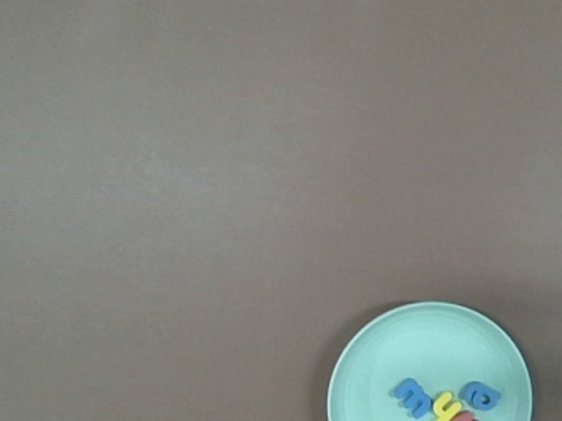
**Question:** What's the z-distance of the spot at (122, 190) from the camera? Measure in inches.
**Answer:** 24.4 in

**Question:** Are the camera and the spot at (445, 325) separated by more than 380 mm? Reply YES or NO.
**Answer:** YES

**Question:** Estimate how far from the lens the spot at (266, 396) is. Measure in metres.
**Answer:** 0.600 m

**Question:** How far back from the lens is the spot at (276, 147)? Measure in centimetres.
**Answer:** 60.9 cm

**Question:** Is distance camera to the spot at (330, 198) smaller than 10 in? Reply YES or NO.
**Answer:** NO

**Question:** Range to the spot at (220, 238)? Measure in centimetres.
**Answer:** 61.0 cm

